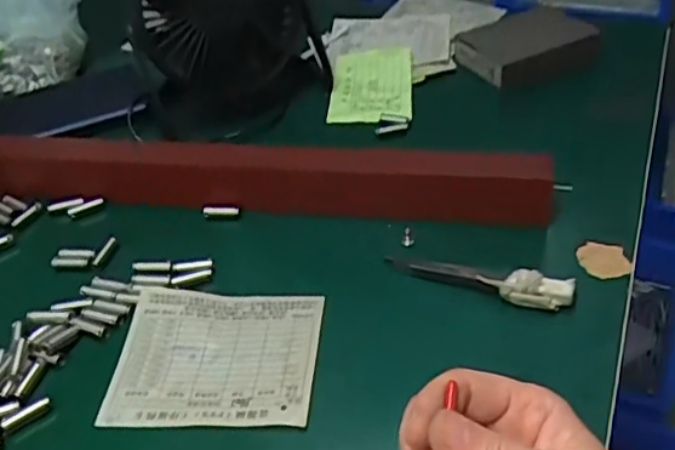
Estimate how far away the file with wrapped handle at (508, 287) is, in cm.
38.5
